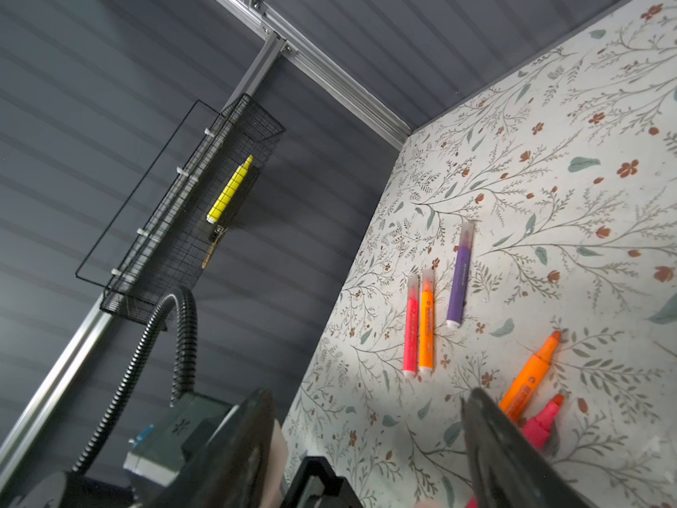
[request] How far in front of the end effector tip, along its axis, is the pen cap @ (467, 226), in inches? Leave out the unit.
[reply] 11.9
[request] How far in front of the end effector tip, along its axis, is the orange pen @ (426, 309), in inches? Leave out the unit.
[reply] 9.6
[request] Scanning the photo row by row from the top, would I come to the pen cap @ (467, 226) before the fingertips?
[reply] yes
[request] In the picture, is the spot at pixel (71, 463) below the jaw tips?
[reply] yes
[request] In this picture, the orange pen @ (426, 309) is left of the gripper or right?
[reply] right
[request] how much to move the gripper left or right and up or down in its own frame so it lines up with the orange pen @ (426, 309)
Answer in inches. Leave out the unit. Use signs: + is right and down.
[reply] [2.6, 6.5]
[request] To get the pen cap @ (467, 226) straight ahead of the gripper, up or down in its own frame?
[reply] down
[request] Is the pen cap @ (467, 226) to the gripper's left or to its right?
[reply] right
